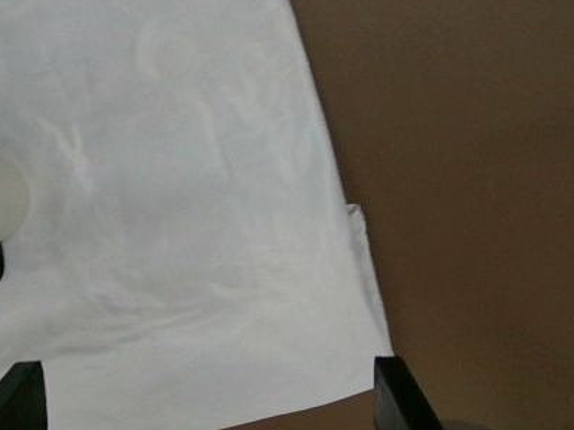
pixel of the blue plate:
Not in the image
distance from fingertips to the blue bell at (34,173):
Not visible
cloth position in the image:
(146,78)
